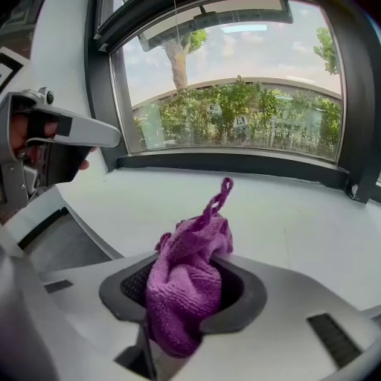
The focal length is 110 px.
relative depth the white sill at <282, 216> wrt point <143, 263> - 0.078 m
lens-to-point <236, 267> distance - 0.065 m
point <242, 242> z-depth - 0.131 m
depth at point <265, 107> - 0.253 m
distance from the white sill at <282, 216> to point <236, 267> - 0.146 m
